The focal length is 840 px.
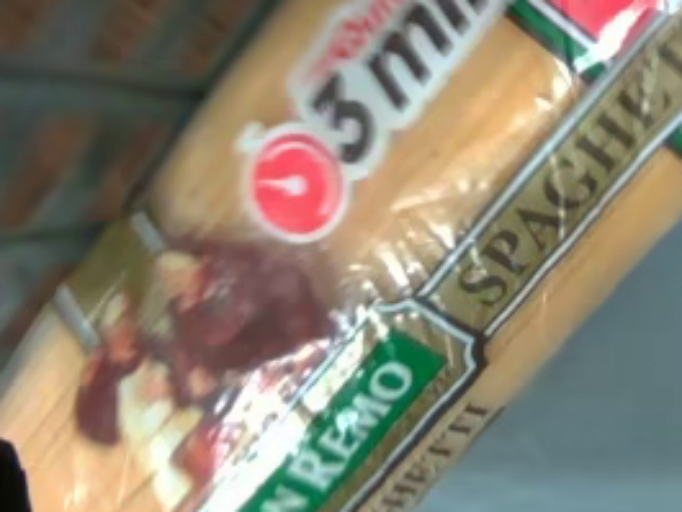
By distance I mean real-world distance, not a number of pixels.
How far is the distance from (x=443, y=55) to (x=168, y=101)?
0.054 meters

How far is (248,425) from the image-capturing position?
0.527ft

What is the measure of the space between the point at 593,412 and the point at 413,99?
0.267ft

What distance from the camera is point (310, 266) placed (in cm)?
15.2

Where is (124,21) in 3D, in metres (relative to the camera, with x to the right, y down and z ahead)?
(-0.035, -0.038, 0.139)

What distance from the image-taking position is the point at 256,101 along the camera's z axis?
15.3 centimetres

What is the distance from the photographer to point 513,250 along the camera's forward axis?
0.481 ft

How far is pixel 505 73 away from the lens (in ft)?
0.449

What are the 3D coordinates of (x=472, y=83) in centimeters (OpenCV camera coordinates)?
(2.2, -2.9, 13.9)

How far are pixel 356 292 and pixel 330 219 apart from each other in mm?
14

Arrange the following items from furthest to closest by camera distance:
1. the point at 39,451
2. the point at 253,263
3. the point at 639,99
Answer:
1. the point at 39,451
2. the point at 253,263
3. the point at 639,99

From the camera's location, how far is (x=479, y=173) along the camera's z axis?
0.142m

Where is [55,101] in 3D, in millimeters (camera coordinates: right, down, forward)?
(-46, -25, 141)

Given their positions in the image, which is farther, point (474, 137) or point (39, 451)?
point (39, 451)

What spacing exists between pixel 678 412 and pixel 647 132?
0.066 meters

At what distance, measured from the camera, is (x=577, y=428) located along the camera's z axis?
0.178 metres

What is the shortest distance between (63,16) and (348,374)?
0.076 meters

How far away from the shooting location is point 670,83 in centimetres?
13.4

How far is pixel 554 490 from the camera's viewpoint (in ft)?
0.597

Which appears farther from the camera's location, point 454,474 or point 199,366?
point 454,474

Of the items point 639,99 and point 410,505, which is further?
point 410,505

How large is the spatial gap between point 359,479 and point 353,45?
0.082 m

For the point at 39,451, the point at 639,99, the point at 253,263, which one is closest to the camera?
the point at 639,99
